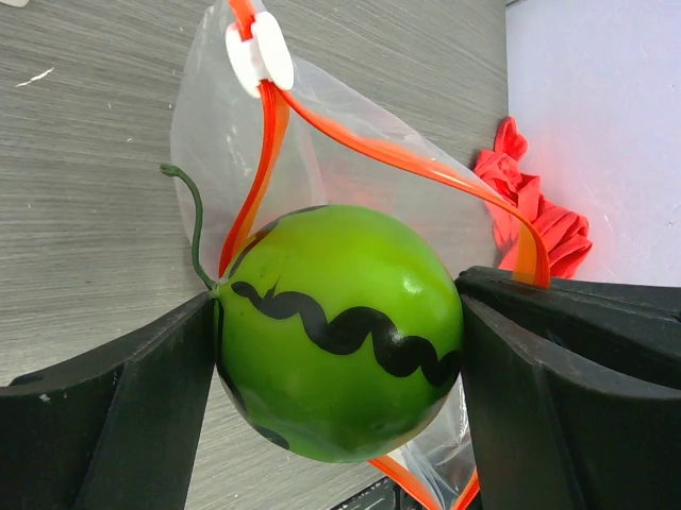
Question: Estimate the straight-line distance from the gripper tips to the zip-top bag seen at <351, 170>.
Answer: 31.9 cm

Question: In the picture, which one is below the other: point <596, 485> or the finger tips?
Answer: point <596, 485>

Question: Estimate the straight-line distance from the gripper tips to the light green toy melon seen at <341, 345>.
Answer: 4.5 cm

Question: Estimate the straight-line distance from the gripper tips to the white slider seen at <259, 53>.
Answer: 8.4 cm

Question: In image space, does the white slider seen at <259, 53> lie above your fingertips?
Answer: yes

